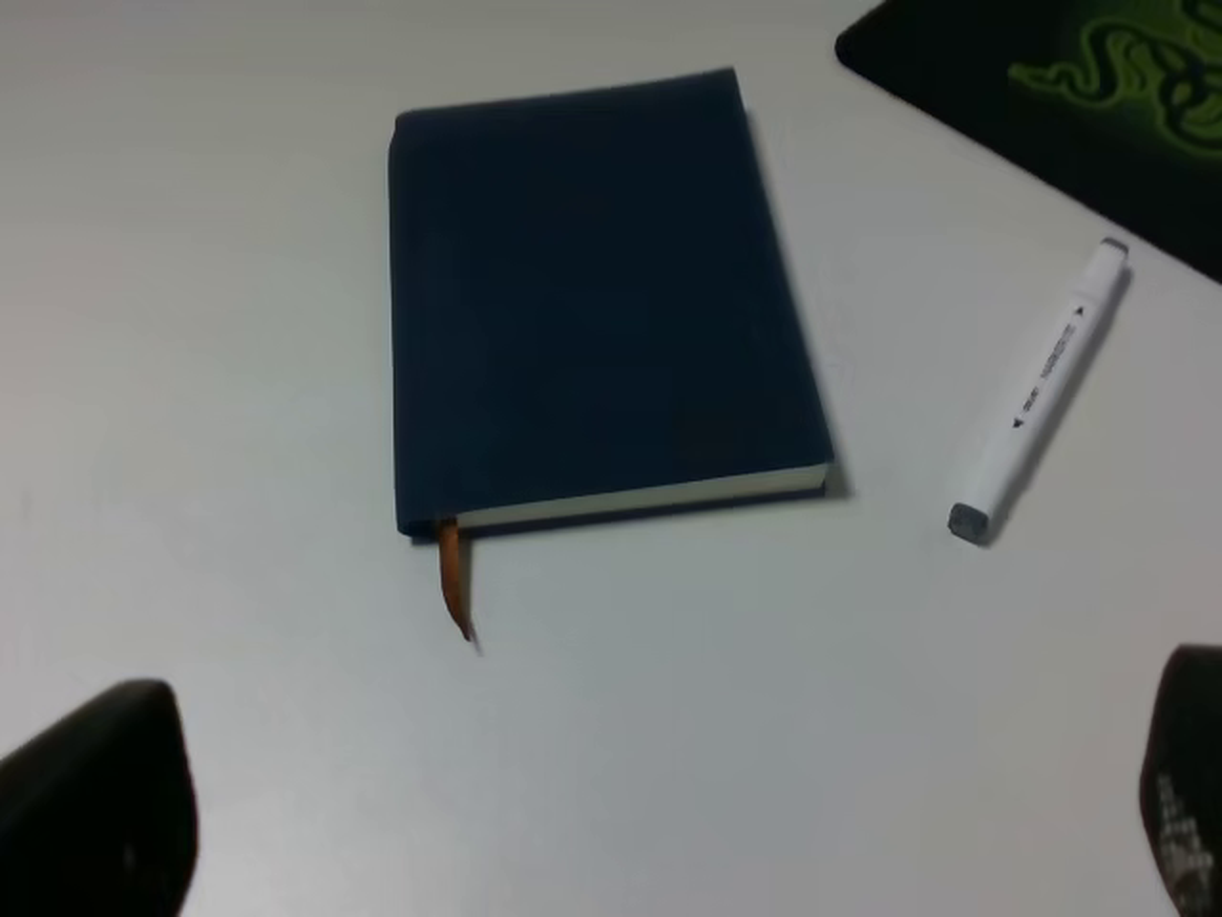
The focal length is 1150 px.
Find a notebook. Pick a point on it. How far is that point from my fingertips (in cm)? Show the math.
Where the fingertips would meet: at (652, 748), depth ≈ 12.4 cm
Notebook: at (583, 308), depth ≈ 44.9 cm
Ahead = object depth - fingertip depth = 44.9 - 12.4 = 32.5 cm
Right of the fingertips ≈ -1.8 cm
Down from the fingertips ≈ -9.1 cm
Distance = √(ahead² + right² + down²) = √(32.5² + (-1.8)² + (-9.1)²) = 33.8 cm
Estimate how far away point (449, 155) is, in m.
0.499
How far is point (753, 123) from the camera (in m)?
0.535
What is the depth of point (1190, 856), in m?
0.115
